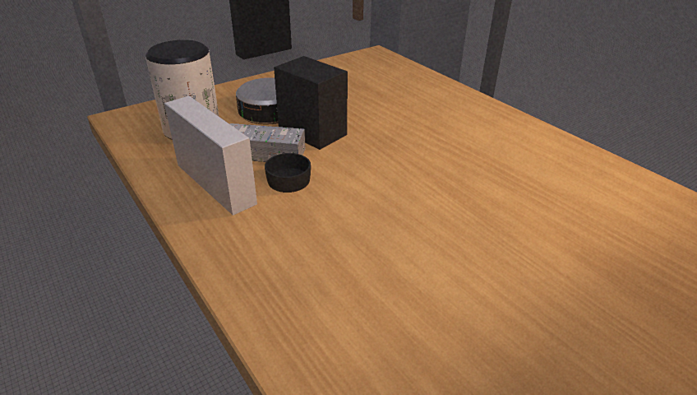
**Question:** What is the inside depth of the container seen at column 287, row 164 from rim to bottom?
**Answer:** 0.019 m

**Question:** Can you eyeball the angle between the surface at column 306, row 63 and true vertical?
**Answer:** 90°

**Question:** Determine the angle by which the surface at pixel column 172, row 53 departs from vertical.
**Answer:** 90°

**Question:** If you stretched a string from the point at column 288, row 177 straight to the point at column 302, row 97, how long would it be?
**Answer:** 0.119 m

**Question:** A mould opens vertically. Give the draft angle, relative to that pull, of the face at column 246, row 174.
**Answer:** 0°

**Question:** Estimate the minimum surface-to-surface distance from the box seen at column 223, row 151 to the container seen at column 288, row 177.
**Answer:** 0.027 m

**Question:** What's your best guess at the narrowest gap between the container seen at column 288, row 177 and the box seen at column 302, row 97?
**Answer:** 0.049 m

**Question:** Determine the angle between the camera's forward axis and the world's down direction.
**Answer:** 54°

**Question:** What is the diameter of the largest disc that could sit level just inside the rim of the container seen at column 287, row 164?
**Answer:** 0.048 m

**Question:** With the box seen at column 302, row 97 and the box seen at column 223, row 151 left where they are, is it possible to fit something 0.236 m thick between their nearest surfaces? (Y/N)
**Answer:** N

